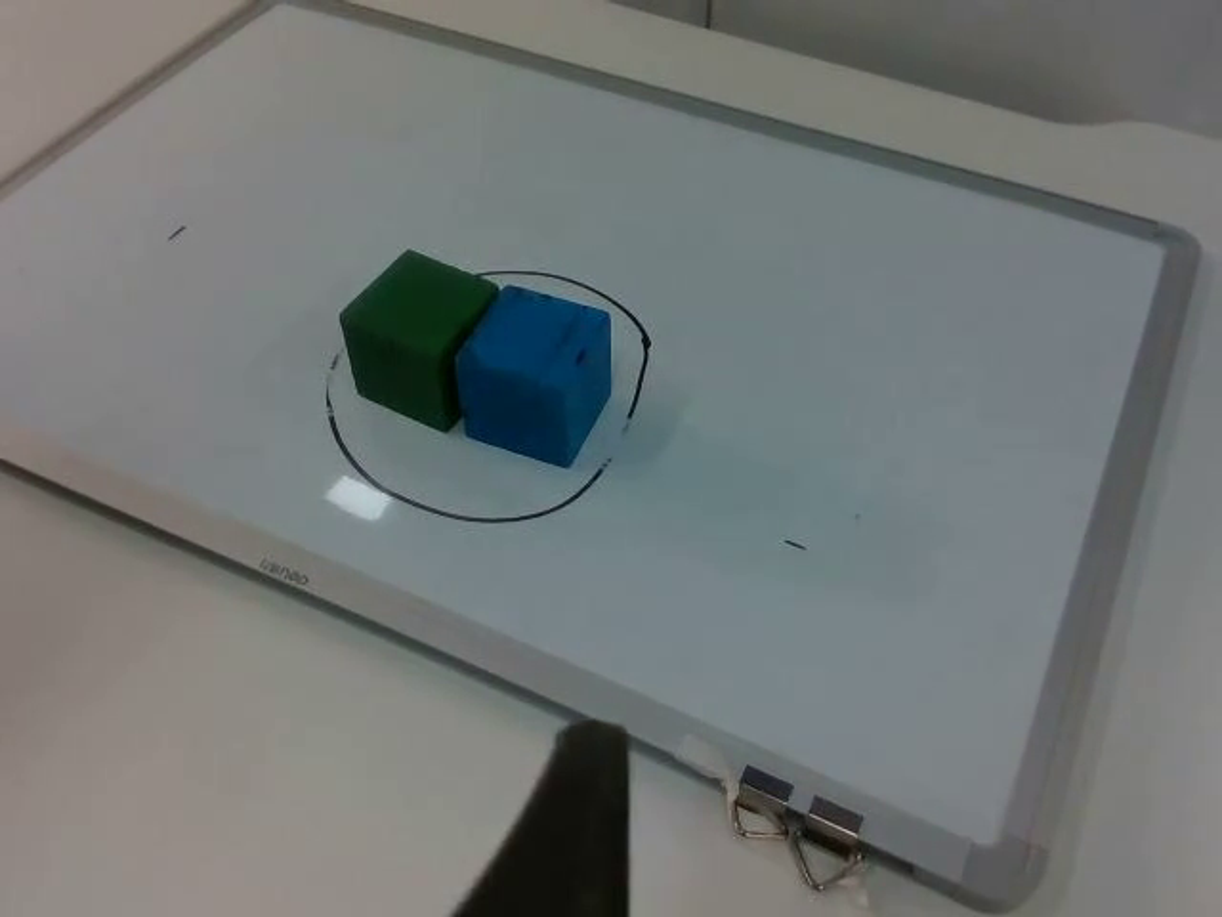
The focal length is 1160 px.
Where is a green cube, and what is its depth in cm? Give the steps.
Pixel: (413, 316)
Edge pixels: (384, 406), (440, 262)
Apparent size = √((440 - 384)² + (406 - 262)²) = 155 px
Physical size ≈ 6.7 cm
Depth = focal length × physical size / apparent size = 1160 × 6.7 / 155 = 50.1 cm
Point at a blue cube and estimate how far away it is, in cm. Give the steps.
Pixel: (531, 367)
Edge pixels: (509, 450), (557, 299)
Apparent size = √((557 - 509)² + (450 - 299)²) = 158 px
Physical size ≈ 6.7 cm
Depth = focal length × physical size / apparent size = 1160 × 6.7 / 158 = 49.2 cm
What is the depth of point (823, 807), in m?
0.40
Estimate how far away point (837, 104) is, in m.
0.69
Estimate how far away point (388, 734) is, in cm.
42.1
